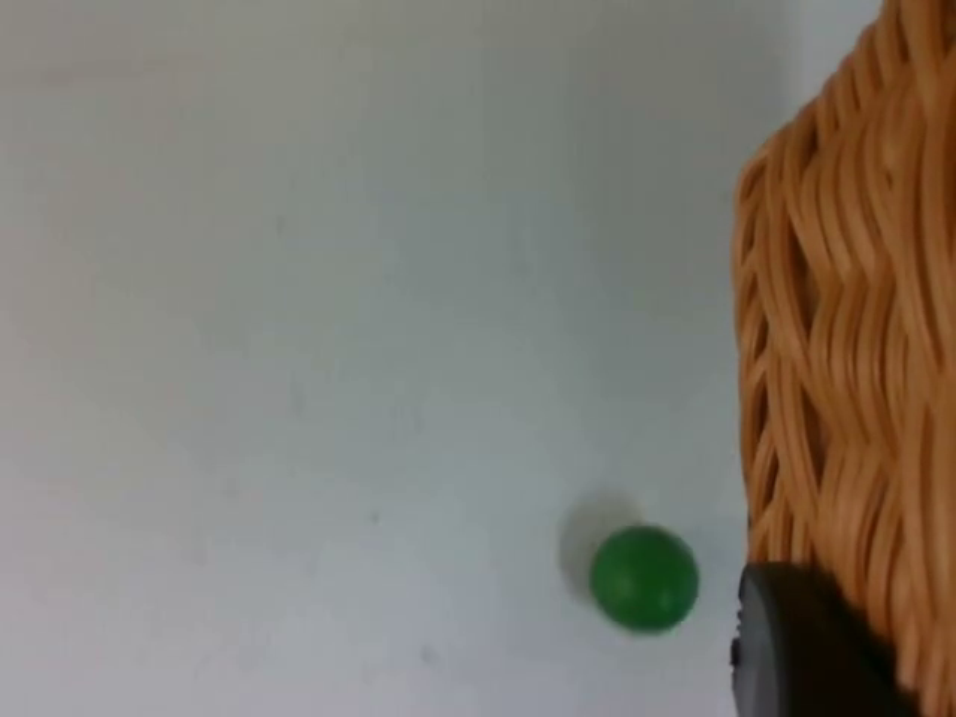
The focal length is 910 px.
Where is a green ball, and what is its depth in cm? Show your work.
Location: (646, 581)
Opposite edges: (590, 579), (698, 579)
Size in the image = 698 - 590 = 108 px
Real size ≈ 4.4 cm
Depth = focal length × real size / size in the image = 910 × 4.4 / 108 = 37.1 cm
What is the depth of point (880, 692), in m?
0.11
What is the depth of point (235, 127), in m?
0.34
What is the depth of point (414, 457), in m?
0.36
